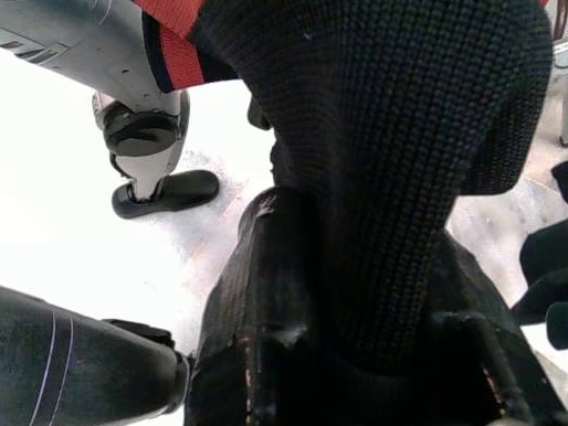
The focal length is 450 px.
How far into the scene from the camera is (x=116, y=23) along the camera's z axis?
0.281 metres

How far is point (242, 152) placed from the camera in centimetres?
84.7

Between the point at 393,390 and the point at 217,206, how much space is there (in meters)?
0.755

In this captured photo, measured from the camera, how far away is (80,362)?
0.795 ft

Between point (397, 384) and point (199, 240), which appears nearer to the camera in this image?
point (397, 384)

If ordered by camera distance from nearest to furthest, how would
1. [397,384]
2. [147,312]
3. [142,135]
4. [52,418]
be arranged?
1. [397,384]
2. [52,418]
3. [142,135]
4. [147,312]

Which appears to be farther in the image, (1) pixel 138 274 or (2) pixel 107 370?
(1) pixel 138 274

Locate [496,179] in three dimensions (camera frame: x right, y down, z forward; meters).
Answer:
(0.036, -0.006, 0.074)

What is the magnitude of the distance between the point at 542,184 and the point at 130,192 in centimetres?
80.3

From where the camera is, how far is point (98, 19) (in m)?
0.270

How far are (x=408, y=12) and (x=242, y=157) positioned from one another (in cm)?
80.0

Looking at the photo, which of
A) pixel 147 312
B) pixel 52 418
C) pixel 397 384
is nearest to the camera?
pixel 397 384

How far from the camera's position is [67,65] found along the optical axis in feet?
0.969

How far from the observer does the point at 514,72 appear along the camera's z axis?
5.5cm

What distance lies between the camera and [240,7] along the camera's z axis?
0.211ft

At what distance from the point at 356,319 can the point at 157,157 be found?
45.5 centimetres

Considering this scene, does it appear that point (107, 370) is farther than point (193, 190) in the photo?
No

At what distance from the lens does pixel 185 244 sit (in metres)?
0.775

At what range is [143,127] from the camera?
0.419 meters

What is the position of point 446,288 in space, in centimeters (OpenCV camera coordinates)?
(2.3, 1.0, 6.0)

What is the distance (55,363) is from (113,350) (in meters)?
0.050

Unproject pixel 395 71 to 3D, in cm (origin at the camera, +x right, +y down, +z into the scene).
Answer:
(1.4, -1.7, 5.4)
